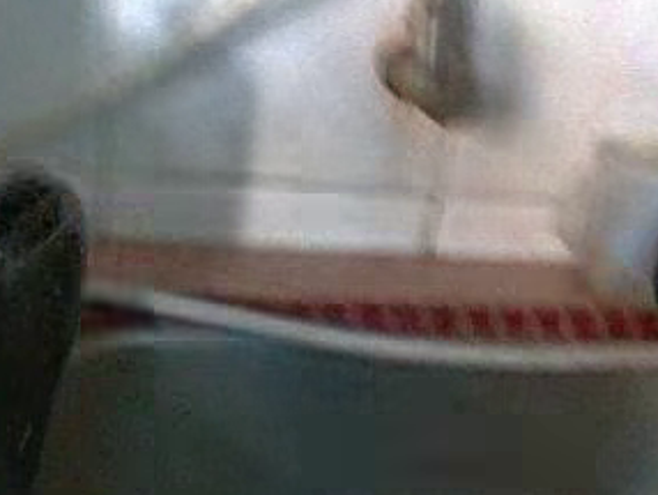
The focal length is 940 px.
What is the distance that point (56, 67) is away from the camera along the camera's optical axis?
1.509ft

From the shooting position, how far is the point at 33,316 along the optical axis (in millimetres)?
86

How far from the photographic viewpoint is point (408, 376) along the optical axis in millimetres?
467

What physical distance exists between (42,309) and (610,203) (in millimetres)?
446

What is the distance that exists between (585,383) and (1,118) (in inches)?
12.84

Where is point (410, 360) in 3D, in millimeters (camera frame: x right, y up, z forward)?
(39, -53, 455)

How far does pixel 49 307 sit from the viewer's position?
0.090 m

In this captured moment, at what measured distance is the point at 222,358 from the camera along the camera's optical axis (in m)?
0.448

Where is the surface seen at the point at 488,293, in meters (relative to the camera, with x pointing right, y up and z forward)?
(0.086, -0.024, 0.507)

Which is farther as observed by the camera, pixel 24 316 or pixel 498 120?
pixel 498 120

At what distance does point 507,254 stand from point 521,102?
0.300ft

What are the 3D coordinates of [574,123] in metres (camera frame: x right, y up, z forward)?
(0.139, 0.071, 0.525)

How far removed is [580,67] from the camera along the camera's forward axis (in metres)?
0.510

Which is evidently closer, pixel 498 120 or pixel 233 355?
pixel 233 355

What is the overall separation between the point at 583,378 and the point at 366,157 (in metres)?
0.161

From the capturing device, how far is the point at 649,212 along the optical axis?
0.487 meters

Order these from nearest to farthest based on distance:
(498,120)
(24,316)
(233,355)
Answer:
(24,316) → (233,355) → (498,120)

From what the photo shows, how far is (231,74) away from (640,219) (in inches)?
8.96

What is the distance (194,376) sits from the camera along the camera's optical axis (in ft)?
1.474

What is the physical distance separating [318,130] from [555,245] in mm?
156

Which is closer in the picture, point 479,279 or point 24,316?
point 24,316

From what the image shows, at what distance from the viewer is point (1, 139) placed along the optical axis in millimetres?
469

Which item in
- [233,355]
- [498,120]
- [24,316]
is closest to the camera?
[24,316]
